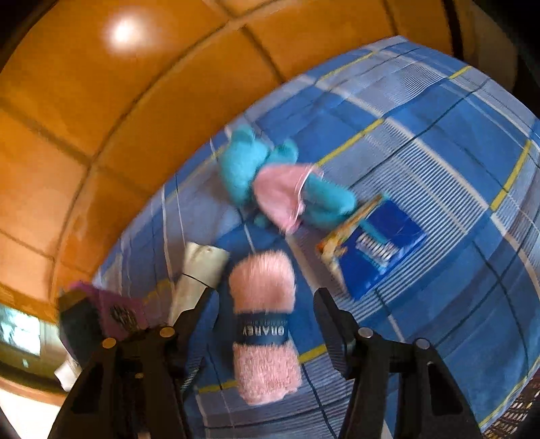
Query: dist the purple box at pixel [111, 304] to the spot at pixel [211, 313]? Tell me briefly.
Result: Roughly 0.239 metres in a straight line.
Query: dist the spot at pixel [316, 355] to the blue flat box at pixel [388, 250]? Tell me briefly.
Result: Roughly 0.098 metres in a straight line.
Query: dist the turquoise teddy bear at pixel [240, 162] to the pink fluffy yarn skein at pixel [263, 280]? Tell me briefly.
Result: Roughly 0.114 metres in a straight line.
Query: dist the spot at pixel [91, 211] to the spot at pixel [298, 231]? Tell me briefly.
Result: Roughly 0.486 metres in a straight line.
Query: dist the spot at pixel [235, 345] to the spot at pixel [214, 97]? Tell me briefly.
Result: Roughly 0.391 metres in a straight line.
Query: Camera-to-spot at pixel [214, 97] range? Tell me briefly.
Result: It's roughly 0.317 metres from the lens.
